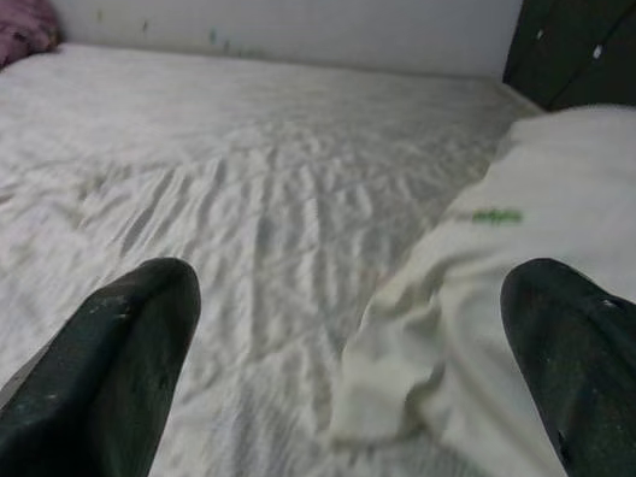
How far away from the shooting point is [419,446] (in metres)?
0.337

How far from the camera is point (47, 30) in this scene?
4.076 ft

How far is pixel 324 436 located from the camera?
338mm

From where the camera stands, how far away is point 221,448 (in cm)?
32.3

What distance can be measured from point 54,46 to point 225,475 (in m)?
1.295

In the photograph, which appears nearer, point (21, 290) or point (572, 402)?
point (572, 402)

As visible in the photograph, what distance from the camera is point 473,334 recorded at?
1.070 ft

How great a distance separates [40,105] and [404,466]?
0.893 metres

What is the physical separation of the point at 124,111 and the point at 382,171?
493 mm

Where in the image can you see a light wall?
[295, 17]

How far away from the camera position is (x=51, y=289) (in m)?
0.451

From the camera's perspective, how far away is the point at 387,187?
0.718 m

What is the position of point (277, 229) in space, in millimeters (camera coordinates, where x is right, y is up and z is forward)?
(-48, 10, 581)

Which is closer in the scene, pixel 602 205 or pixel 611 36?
pixel 602 205

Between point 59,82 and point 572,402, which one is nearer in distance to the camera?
point 572,402

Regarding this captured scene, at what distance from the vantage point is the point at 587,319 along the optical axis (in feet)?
0.240

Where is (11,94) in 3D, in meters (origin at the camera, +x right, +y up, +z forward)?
(-0.579, 0.271, 0.932)

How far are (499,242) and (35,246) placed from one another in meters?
0.454
